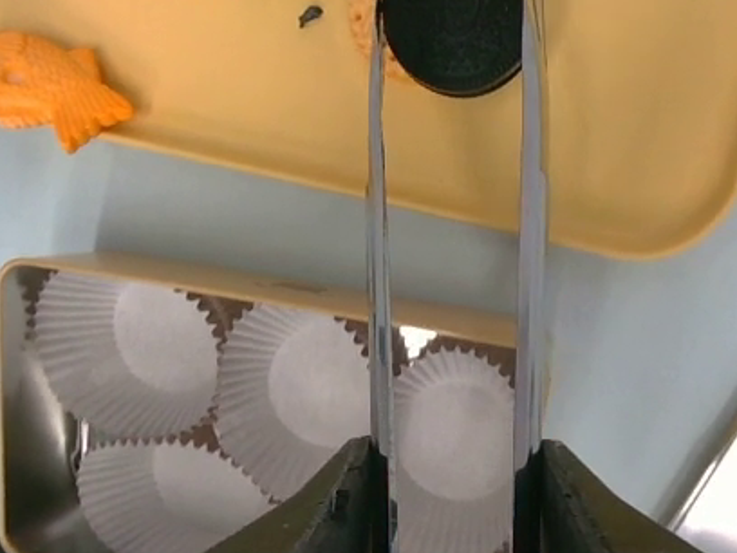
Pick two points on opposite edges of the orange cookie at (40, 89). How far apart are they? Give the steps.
Real size: about 3.1 cm
Edge pixels: (25, 128), (57, 47)
Size in the image = sqrt((57 - 25)^2 + (128 - 47)^2) = 87 px
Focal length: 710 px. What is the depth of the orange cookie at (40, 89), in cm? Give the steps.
Distance from the camera = focal length * real size / size in the image = 710 * 3.1 / 87 = 25.3 cm
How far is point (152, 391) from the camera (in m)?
0.28
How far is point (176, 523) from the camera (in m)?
0.28
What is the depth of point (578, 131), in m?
0.24
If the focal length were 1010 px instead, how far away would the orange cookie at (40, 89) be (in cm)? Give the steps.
Distance from the camera = focal length * real size / size in the image = 1010 * 3.1 / 87 = 36.0 cm
